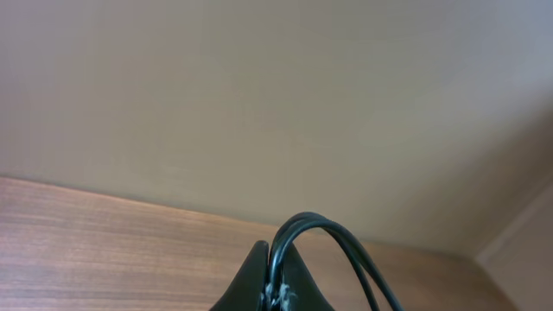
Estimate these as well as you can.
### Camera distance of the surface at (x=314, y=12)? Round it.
The depth is 52 centimetres.

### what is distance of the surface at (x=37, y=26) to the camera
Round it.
It's 47 centimetres away.

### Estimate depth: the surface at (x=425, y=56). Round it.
Looks like 59 centimetres.

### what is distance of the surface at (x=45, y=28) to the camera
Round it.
47 centimetres, roughly.

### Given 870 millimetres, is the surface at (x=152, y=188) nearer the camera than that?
Yep.

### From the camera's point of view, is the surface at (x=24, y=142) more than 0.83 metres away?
Nope.

